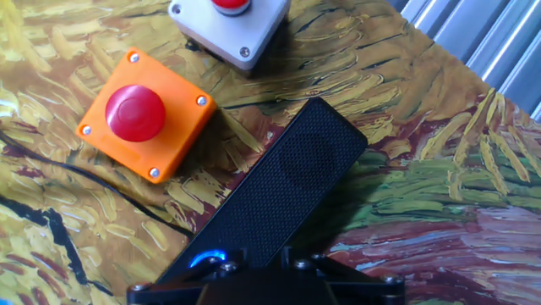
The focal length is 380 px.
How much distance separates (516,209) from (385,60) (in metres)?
0.180

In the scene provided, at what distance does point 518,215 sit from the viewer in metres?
0.349

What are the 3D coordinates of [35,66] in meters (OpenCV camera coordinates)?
(-0.209, -0.072, 0.337)

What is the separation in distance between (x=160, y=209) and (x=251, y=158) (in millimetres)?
92

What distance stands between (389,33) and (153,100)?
22.0 centimetres

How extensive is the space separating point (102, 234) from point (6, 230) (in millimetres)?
83

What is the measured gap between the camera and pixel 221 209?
0.287 meters

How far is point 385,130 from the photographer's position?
1.139ft

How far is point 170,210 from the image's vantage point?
0.337m

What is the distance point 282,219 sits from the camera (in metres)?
0.288

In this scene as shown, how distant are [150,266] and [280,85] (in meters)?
0.197

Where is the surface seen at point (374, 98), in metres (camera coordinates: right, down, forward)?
(0.093, -0.046, 0.347)

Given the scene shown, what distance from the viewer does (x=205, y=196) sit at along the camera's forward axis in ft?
1.106

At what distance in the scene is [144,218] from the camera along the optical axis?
0.338 m

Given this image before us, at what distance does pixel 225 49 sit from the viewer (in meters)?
0.278

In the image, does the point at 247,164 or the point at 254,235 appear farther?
the point at 247,164

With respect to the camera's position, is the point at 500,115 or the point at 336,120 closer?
the point at 336,120

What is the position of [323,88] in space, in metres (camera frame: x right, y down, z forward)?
(0.046, -0.055, 0.346)

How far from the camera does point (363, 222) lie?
34.5 cm

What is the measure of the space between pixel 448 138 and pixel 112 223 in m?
0.309

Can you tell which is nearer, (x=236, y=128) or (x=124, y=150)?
(x=124, y=150)
